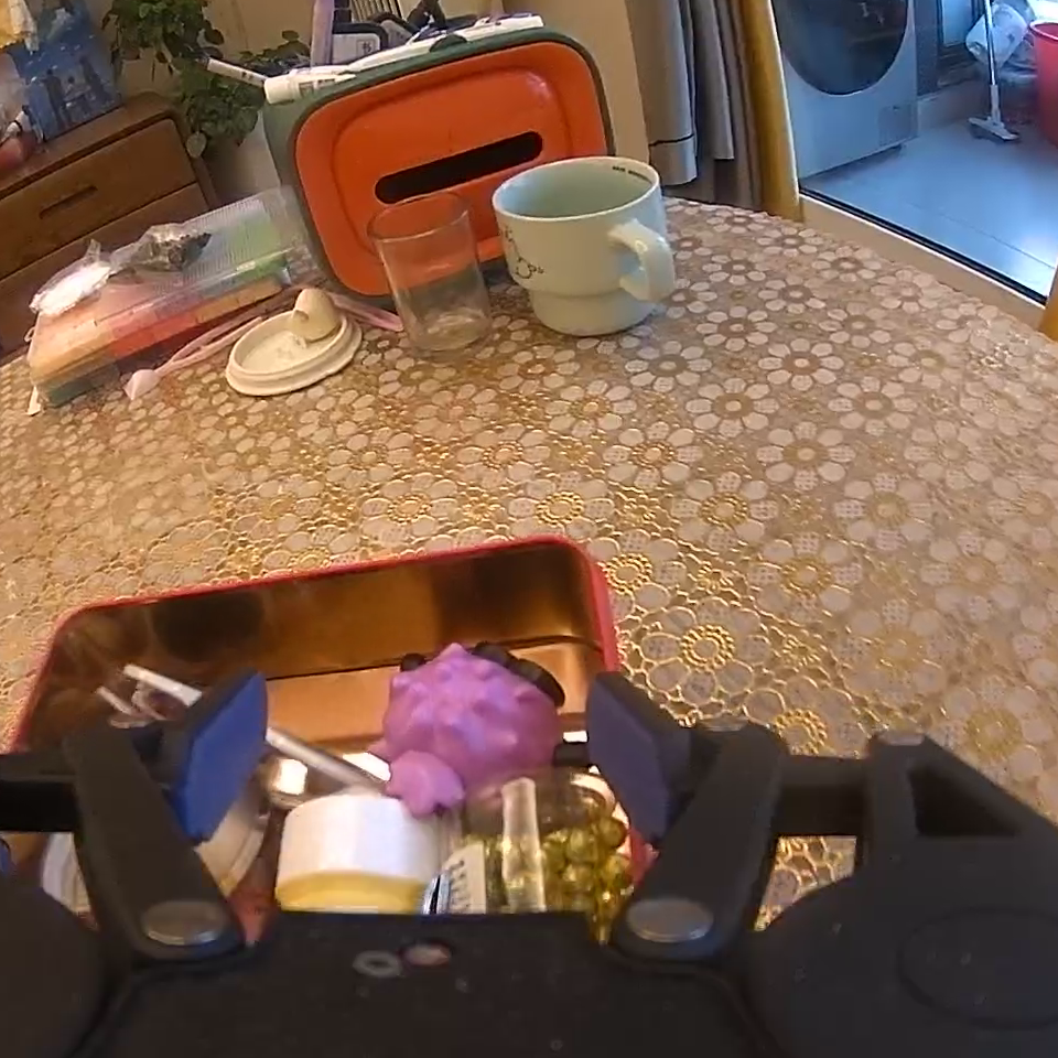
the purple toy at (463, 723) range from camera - 8.2 in.
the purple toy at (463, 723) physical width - 1.8 in.
